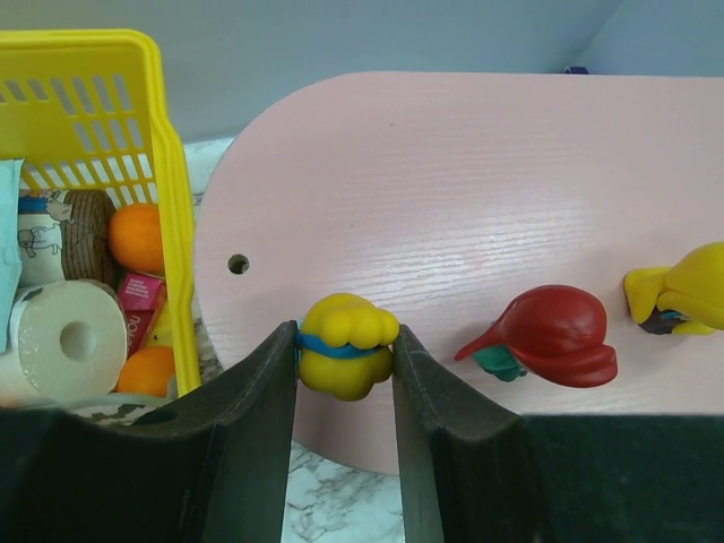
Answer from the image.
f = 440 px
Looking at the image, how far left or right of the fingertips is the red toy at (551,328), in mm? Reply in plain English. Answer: The arm's lateral step to align the jaws with the red toy at (551,328) is 65mm to the right.
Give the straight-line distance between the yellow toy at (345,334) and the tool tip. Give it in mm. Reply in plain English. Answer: The yellow toy at (345,334) sits 25mm from the gripper's fingertips.
